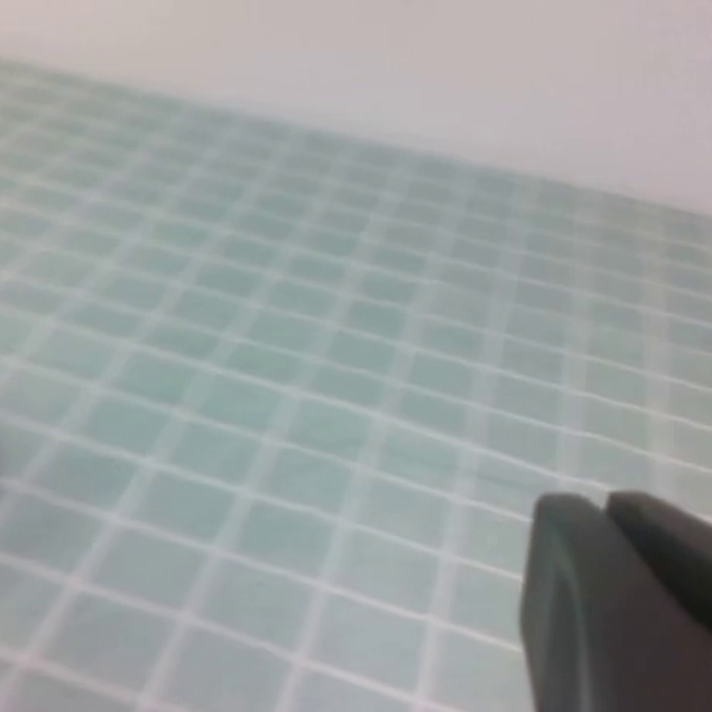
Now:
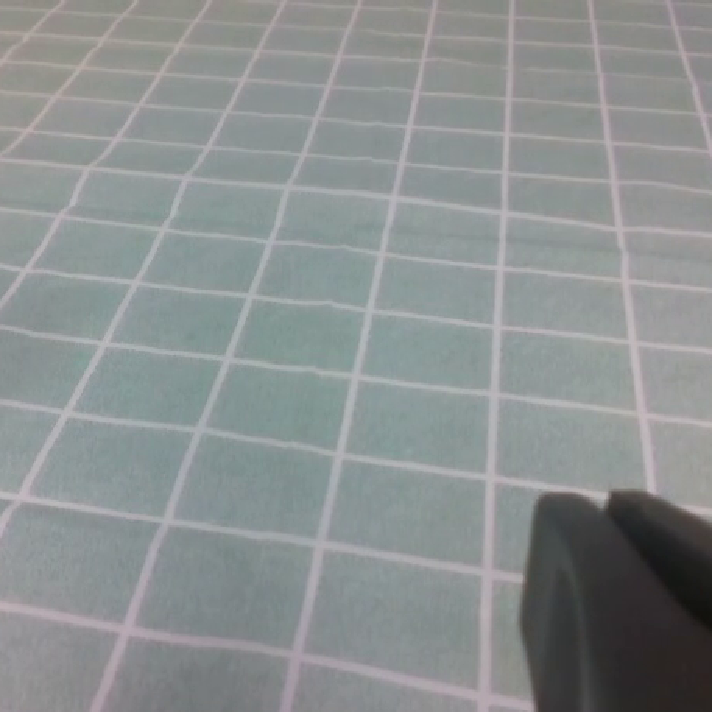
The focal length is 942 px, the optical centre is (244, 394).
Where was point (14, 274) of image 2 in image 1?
[46, 438]
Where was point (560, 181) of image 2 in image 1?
[528, 423]
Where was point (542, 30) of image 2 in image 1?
[534, 269]
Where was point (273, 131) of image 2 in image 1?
[288, 332]
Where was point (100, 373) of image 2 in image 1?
[111, 547]
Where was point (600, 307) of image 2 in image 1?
hidden
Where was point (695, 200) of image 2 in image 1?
[641, 461]
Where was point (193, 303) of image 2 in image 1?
[199, 489]
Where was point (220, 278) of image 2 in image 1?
[225, 468]
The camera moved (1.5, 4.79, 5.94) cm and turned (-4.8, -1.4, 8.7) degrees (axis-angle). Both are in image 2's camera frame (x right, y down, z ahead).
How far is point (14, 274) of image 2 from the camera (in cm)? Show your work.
Match in image 1: (46, 438)
Lens distortion: small
Corrected for the turn = (46, 438) rotated by (4.8, 1.4, -8.7) degrees = (73, 387)
Disparity in y = 387 - 274 = 113 px
Pixels from centre = 387 - 394 = -7 px
Depth = (focal length · move down - pixels from centre · move ahead) / disparity = (942 · 4.79 - (-7) · 5.94) / 113 = (4512.18 - (-41.58)) / 113 = 4553.76 / 113 = 40.3 cm
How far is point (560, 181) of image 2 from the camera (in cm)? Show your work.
Match in image 1: (528, 423)
Lens distortion: small
Corrected for the turn = (528, 423) rotated by (4.8, 1.4, -8.7) degrees = (549, 299)
Disparity in y = 299 - 181 = 118 px
Pixels from centre = 299 - 394 = -95 px
Depth = (focal length · move down - pixels from centre · move ahead) / disparity = (942 · 4.79 - (-95) · 5.94) / 118 = (4512.18 - (-564.3)) / 118 = 5076.48 / 118 = 43.0 cm
